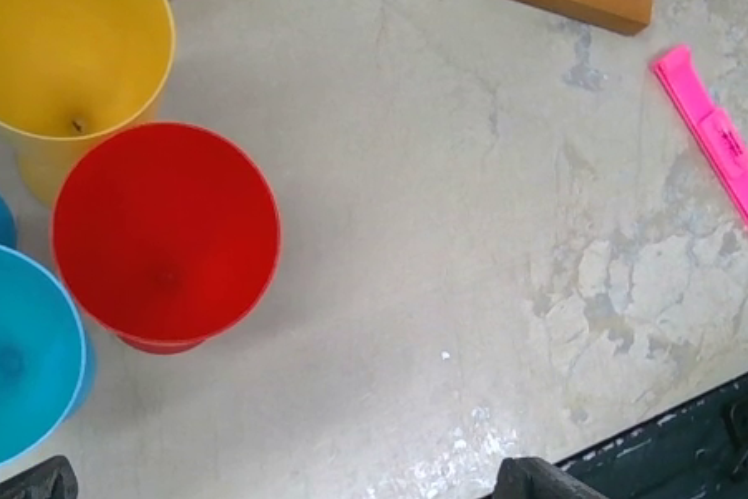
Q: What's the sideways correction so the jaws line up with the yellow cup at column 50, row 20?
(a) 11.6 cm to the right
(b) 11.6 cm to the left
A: (b)
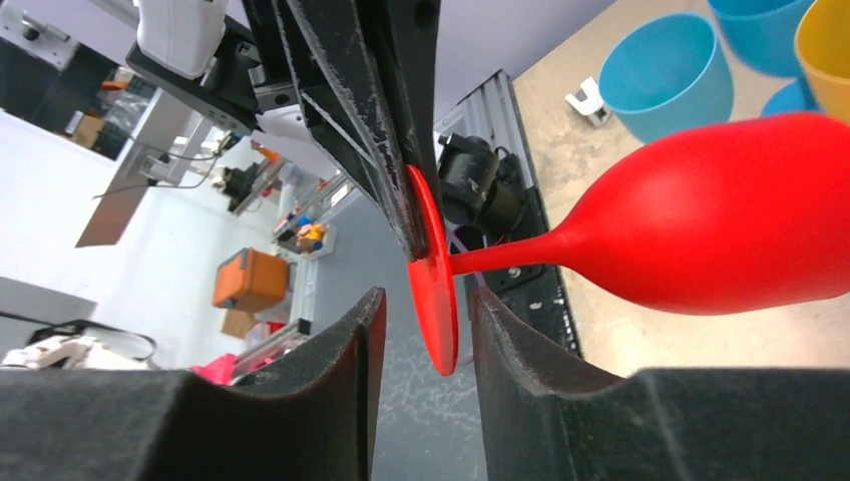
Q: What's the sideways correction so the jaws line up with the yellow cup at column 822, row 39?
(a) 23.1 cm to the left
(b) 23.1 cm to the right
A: (b)
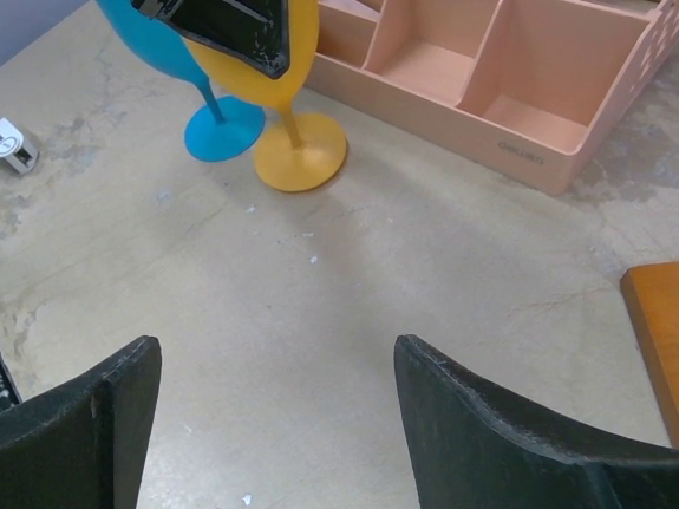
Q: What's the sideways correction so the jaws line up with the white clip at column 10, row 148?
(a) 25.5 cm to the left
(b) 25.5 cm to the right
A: (a)
